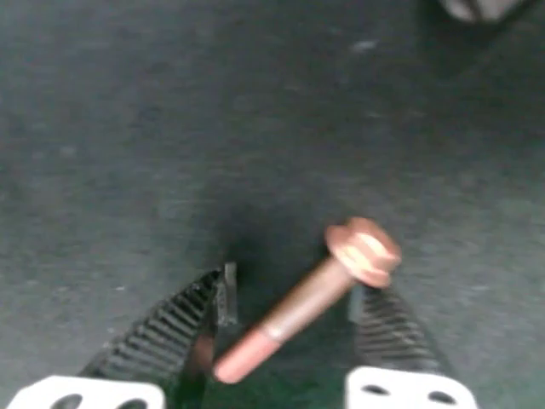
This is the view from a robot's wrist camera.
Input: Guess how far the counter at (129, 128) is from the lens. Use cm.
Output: about 10.6 centimeters
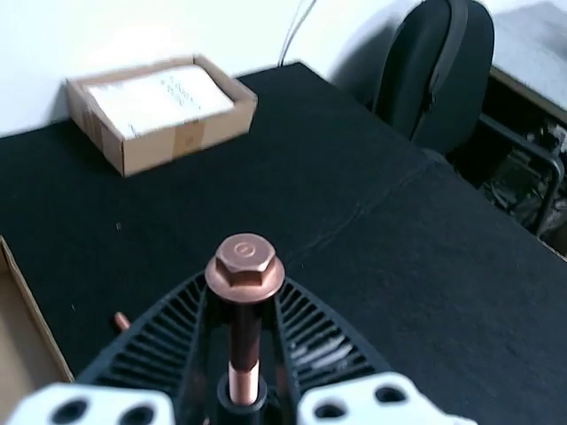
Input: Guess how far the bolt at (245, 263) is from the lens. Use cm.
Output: about 10.6 centimeters
